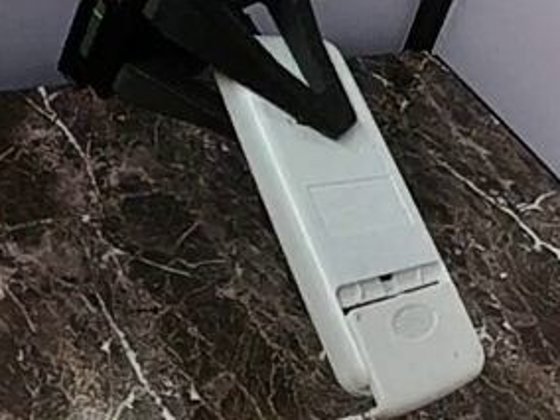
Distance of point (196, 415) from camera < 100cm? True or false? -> True
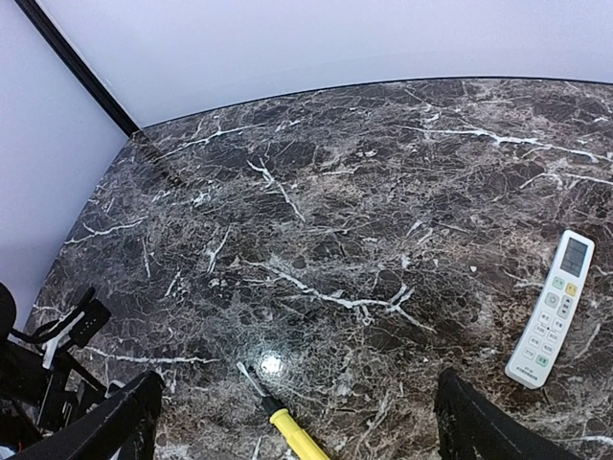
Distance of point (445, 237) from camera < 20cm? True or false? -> False
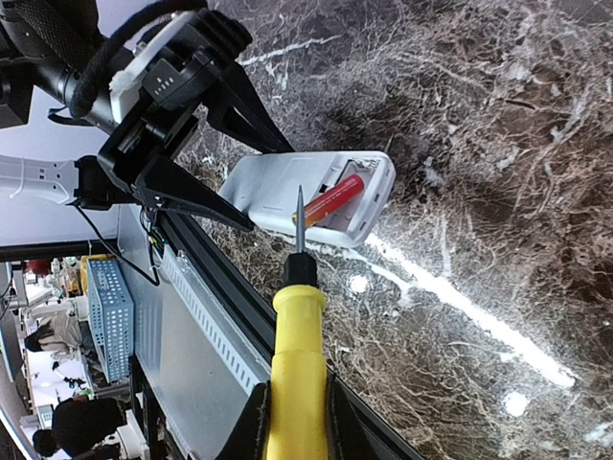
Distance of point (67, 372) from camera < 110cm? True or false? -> False
